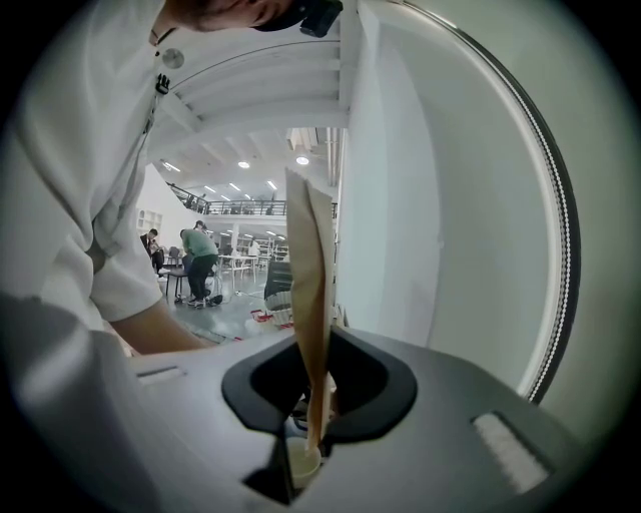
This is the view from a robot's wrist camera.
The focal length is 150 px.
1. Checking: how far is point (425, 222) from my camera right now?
4.3 inches
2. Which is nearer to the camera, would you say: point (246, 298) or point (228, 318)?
Point (228, 318)
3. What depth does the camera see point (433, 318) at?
3.3 inches
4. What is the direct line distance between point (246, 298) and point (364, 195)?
118.1 inches
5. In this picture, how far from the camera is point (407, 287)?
5.4 inches
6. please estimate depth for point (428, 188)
4.1 inches
